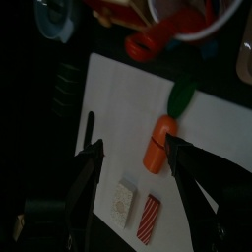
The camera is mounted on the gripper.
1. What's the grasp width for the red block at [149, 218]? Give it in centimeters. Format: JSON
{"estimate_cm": 2.6}
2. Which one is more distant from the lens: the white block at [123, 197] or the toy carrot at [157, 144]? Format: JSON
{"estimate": "white block"}
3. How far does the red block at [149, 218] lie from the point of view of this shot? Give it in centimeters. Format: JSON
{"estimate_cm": 29.9}
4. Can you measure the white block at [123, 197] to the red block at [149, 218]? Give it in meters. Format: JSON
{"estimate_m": 0.058}
